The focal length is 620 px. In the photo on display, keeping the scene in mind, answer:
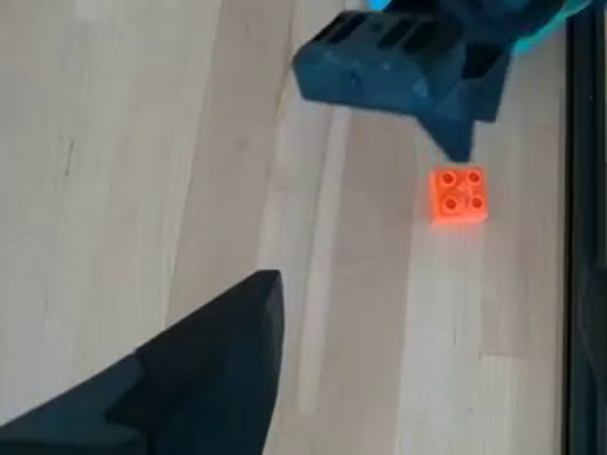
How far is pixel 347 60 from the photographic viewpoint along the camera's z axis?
20.6 cm

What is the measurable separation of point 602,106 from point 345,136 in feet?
0.575

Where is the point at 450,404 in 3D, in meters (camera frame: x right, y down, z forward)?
(0.090, 0.107, 0.372)

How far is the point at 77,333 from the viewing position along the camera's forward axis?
15.15 inches

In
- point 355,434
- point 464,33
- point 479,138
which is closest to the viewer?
point 464,33

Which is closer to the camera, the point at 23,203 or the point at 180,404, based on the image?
the point at 180,404

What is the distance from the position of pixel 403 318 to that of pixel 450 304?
0.031 meters

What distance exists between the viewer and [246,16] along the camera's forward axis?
42.5 cm

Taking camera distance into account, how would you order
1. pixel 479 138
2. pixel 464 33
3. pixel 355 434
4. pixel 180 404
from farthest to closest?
pixel 479 138 → pixel 355 434 → pixel 464 33 → pixel 180 404

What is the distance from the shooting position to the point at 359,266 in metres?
0.390

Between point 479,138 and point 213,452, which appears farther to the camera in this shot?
point 479,138

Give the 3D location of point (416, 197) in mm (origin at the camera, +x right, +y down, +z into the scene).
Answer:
(74, -19, 399)

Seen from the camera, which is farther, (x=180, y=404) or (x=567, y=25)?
(x=567, y=25)

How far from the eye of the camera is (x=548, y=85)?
0.412 m

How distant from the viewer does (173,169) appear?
404 mm

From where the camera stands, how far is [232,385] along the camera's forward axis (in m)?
0.080

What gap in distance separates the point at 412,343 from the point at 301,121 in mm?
160

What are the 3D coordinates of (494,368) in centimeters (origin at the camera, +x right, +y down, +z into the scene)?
(11.9, 8.7, 37.6)

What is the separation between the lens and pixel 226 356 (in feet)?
0.256

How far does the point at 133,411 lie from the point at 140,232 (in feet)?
1.125

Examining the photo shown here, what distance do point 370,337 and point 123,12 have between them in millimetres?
270

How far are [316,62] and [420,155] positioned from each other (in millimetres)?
204

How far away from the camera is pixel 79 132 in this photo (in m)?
0.409
